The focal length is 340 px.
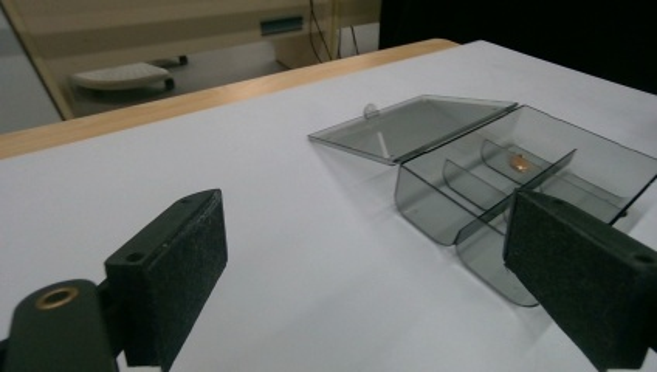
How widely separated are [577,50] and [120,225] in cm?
108.9

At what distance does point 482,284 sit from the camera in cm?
22.3

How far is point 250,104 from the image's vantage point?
403mm

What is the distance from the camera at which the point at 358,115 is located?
1.287 ft

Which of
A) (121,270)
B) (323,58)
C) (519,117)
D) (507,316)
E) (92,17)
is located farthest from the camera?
(323,58)

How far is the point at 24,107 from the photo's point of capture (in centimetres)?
104.4

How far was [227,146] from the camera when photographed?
33.4cm

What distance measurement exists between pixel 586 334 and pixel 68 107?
145.6 cm

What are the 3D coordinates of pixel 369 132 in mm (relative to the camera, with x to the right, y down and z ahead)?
(43, -57, 357)

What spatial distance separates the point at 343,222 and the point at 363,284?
2.22 inches

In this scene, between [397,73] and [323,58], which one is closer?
[397,73]

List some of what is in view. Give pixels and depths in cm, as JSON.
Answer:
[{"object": "dividers", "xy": [473, 175], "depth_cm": 27.7}]

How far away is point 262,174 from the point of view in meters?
0.30

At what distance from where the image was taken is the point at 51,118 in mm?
1103

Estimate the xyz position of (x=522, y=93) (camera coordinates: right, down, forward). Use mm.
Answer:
(269, -128, 463)

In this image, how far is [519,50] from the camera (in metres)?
1.00

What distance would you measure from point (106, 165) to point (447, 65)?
481 millimetres

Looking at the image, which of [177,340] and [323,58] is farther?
[323,58]
